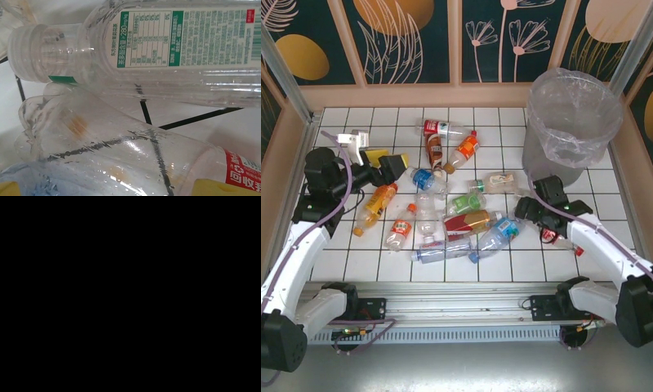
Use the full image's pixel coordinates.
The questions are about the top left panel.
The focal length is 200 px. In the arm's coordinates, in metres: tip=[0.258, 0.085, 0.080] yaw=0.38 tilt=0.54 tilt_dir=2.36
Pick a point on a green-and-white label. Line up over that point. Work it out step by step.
Green-and-white label: at (152, 43)
Spot straight below the gripper: (124, 163)
Error right in the image ≈ 0.023 m
Error up in the image ≈ 0.071 m
Image right, in the arm's axes = (cos(yaw), sin(yaw)) = (cos(0.38), sin(0.38)) = (0.929, 0.371)
Image up, in the arm's axes = (-sin(yaw), cos(yaw)) = (-0.371, 0.929)
Move = error right × image right + error up × image up = 0.023 × (0.929, 0.371) + 0.071 × (-0.371, 0.929) = (-0.005, 0.074) m
Target = tip + move = (0.258, 0.085) + (-0.005, 0.074) = (0.253, 0.159) m
Distance to move = √((-0.005)² + 0.074²) = 0.074 m
Lined up to begin with (within 0.02 m)? 0.074 ≥ 0.02, so no
